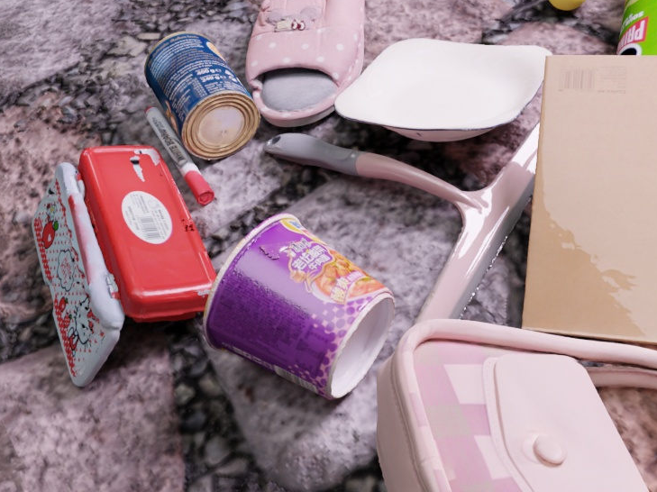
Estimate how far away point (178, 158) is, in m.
0.77
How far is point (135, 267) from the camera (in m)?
0.64
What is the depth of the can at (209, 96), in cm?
77.3
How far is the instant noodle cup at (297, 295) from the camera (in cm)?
57.8
